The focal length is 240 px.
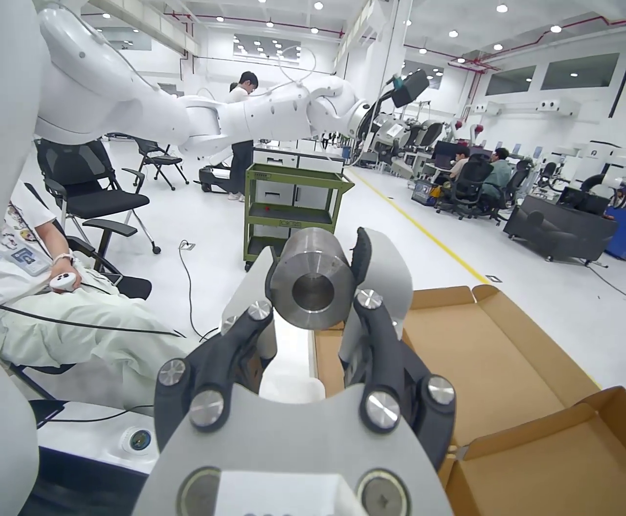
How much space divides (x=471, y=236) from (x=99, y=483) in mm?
4203

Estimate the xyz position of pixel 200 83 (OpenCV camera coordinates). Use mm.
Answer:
(-2577, -4144, 5692)

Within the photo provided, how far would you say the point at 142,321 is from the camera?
2.042 ft

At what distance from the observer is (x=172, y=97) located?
16.30 inches

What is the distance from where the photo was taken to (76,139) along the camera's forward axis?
291 millimetres

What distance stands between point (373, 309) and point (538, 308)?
2.879 m

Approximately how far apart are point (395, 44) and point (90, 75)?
5.112m

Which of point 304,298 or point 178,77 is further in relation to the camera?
point 178,77

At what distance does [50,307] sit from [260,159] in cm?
153.7

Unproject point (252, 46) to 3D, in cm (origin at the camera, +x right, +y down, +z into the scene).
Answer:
(-126.3, -495.7, 551.4)

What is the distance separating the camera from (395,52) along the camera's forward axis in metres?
3.781

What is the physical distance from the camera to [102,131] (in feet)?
1.059

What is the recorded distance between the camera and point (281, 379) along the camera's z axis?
0.393 meters

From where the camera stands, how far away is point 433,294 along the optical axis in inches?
23.09

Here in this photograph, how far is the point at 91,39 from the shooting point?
23.1cm

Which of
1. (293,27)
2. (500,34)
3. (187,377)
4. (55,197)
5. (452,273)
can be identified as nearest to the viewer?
(187,377)

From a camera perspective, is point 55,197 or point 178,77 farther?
point 178,77

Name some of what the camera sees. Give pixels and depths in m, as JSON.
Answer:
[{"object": "seated person", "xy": [58, 303], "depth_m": 0.579}, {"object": "silver metal cylinder", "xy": [313, 287], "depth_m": 0.103}]
